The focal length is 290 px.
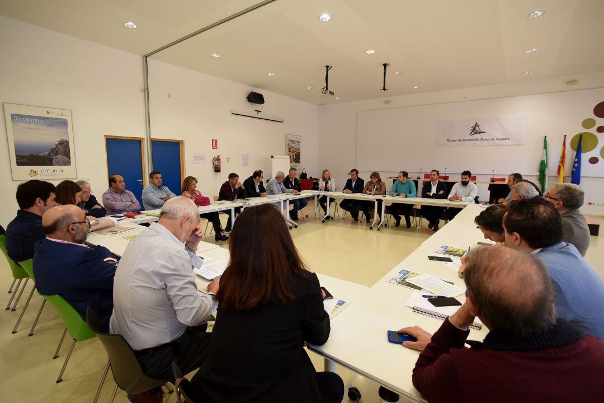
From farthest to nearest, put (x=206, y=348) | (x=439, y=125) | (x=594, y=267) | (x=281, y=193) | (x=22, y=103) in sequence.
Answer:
(x=439, y=125) → (x=281, y=193) → (x=22, y=103) → (x=594, y=267) → (x=206, y=348)

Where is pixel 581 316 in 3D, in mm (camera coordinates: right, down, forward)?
(1074, 441, 1125)

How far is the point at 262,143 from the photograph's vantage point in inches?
346

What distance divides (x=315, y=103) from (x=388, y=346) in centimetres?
1048

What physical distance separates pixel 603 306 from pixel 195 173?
7.11 meters

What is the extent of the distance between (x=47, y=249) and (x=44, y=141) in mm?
4359

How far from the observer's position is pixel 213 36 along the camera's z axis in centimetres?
495

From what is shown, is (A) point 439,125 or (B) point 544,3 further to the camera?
(A) point 439,125

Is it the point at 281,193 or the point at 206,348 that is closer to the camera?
the point at 206,348

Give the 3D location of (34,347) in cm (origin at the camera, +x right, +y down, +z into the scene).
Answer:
(-211, 115, 231)

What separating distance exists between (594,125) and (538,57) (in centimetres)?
275

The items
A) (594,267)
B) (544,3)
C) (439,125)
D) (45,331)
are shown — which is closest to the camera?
(45,331)

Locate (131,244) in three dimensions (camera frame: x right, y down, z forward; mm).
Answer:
(-828, 211, 1426)

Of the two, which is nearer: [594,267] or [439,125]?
[594,267]

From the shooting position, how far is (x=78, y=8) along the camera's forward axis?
4027mm

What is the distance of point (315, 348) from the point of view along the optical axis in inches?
49.4

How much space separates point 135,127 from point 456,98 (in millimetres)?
8483

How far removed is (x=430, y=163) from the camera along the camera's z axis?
30.2 ft

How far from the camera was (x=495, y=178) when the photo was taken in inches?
324

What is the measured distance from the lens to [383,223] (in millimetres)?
6535

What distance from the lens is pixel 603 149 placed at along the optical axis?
6.99m

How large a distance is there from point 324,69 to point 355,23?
229 cm

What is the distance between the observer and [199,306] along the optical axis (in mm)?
1398
